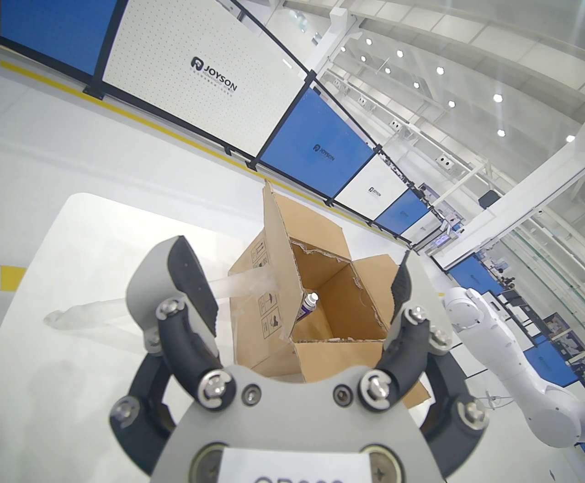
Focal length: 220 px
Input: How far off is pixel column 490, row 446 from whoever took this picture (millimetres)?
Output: 1773 millimetres
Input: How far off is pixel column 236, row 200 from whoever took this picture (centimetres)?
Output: 193.2 centimetres
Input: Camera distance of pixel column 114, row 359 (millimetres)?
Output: 289 millimetres
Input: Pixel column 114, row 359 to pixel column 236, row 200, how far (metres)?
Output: 1.750 metres
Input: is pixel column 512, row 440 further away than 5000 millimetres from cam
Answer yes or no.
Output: no
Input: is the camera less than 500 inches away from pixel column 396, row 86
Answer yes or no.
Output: yes
